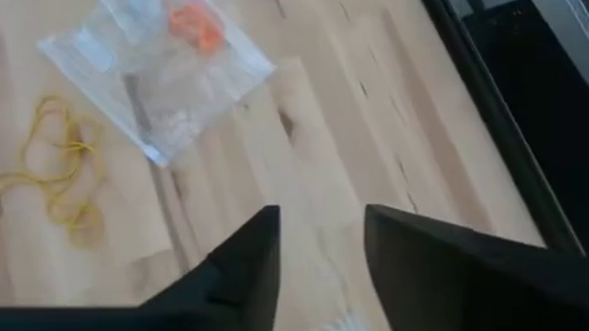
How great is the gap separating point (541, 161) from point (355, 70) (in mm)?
404

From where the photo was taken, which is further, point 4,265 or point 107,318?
point 4,265

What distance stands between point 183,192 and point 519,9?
0.722 meters

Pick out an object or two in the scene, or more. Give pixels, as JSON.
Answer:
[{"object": "clear bag", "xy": [159, 77]}]

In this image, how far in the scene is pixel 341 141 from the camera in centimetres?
41.5

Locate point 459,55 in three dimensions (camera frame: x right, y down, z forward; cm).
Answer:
(19.2, -12.8, 48.0)

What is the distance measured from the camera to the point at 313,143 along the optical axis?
1.331 ft

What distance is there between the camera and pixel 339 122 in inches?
16.55

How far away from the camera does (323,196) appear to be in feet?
1.287

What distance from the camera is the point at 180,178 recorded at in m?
0.362

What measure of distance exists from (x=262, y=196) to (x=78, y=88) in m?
0.193

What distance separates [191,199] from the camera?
35.9 centimetres

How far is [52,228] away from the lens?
32.4 cm

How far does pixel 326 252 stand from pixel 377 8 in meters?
0.290

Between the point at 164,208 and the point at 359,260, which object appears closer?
the point at 164,208

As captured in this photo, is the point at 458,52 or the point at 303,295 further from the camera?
the point at 458,52

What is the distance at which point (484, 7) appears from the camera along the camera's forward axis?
1.576 metres

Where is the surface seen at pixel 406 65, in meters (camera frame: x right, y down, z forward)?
(0.126, -0.113, 0.465)
